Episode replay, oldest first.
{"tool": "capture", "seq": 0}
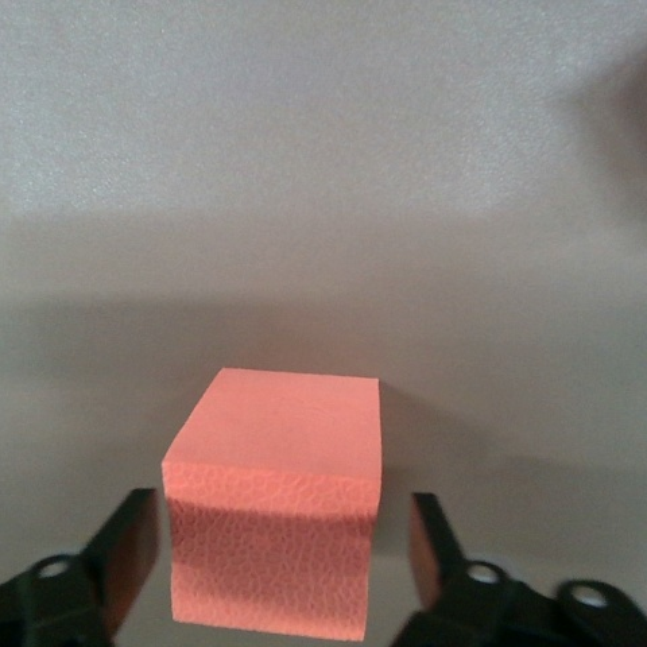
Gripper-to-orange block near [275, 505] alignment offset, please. Left 0.1 cm, then up 1.8 cm.
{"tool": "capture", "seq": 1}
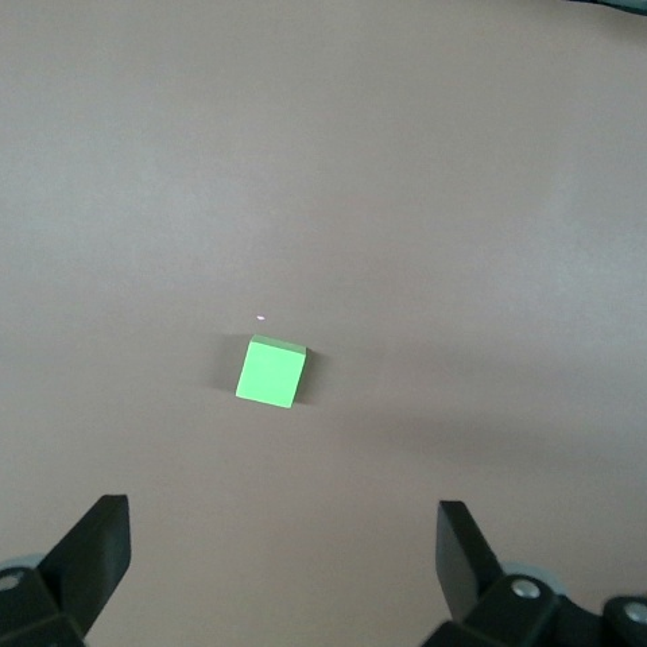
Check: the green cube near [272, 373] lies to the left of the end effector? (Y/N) Y.
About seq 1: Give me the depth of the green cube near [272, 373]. Approx. 55.8 cm.
